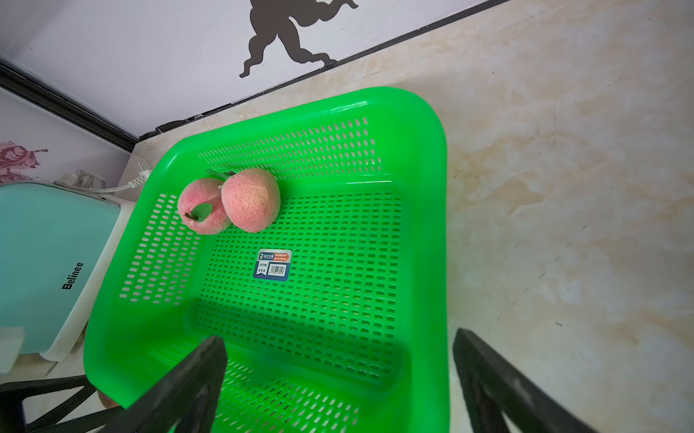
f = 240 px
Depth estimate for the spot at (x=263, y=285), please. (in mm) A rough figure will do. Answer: Maybe 304 mm.
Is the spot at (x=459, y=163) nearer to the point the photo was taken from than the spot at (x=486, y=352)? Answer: No.
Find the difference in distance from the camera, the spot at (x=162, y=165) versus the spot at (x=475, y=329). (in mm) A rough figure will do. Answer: It's 139 mm deeper.
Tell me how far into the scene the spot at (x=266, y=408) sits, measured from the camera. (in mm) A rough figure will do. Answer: Estimated at 195 mm.
